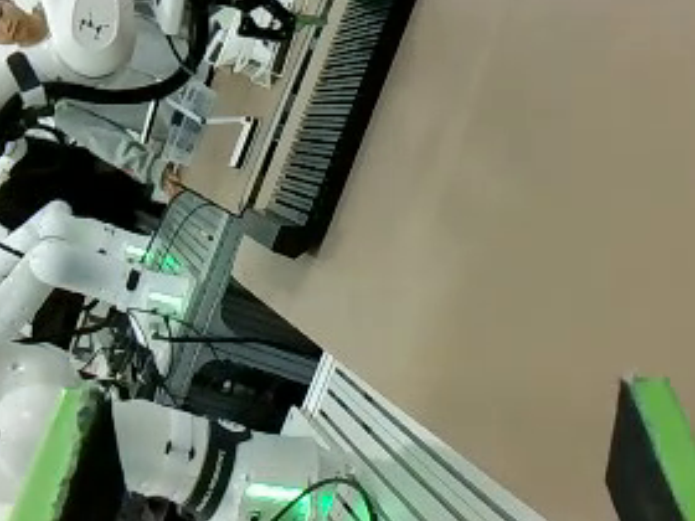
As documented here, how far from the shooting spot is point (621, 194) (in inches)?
19.37

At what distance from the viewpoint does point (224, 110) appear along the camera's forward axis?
97.89 inches

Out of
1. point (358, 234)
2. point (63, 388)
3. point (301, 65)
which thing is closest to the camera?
point (358, 234)

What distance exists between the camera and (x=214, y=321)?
2136 millimetres

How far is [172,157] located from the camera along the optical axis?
10.091 feet

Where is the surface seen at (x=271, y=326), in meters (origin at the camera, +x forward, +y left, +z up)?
(2.135, 0.181, -0.160)

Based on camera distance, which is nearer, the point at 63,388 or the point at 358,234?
the point at 358,234

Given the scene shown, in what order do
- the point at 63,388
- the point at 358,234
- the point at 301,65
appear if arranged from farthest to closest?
the point at 301,65
the point at 63,388
the point at 358,234

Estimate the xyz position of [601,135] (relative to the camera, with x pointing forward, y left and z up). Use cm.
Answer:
(53.0, -15.7, 7.5)

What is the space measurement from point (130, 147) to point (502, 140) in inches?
102.77

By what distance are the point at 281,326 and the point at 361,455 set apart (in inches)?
44.59

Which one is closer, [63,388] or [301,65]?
[63,388]

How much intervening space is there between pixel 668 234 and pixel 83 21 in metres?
0.737

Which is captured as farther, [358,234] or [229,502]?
[229,502]

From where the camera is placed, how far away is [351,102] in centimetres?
93.6

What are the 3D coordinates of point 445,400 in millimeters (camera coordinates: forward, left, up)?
(597, -66, -95)

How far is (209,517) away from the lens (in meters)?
1.050

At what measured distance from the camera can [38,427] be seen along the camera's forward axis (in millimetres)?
932

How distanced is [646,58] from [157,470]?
742mm

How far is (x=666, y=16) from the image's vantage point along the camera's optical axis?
0.501 meters

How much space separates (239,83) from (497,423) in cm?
202.5

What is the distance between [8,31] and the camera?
9.299 feet

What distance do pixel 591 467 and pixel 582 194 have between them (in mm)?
174
